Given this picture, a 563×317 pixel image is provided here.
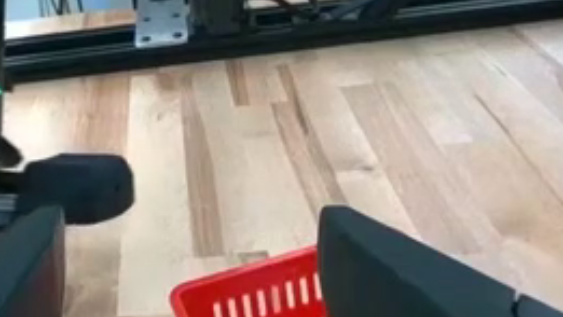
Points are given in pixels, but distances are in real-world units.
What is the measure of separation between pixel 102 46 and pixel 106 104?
0.101m

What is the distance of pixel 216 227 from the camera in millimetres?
438

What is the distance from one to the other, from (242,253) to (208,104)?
7.51 inches

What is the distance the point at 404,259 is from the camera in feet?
0.297

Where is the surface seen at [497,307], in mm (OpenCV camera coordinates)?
(21, 15, 78)

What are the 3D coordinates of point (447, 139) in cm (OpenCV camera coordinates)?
(11.1, -1.4, 51.7)

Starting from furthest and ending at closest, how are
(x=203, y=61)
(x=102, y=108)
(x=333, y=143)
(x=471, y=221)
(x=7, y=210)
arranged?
(x=203, y=61) → (x=102, y=108) → (x=333, y=143) → (x=471, y=221) → (x=7, y=210)

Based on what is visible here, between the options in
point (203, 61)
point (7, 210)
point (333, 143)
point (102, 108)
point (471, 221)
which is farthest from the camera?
point (203, 61)

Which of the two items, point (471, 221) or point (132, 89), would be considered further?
point (132, 89)

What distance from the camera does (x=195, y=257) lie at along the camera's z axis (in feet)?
1.358

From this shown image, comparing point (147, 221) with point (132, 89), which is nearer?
point (147, 221)

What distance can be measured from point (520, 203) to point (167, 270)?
213mm

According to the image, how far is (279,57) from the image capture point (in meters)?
0.643

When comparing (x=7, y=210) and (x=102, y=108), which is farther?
(x=102, y=108)

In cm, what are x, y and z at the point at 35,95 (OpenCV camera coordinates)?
(-22.0, -5.5, 59.9)

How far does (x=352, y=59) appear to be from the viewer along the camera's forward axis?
63.1 cm

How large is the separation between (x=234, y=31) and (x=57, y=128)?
0.634ft

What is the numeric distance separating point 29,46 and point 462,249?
1.490 feet

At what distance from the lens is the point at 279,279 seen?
31.9 cm

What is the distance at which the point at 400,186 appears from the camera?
1.542 feet

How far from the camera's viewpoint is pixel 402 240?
0.097 metres

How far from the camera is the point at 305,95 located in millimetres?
577

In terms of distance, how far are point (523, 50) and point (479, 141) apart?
15.3cm
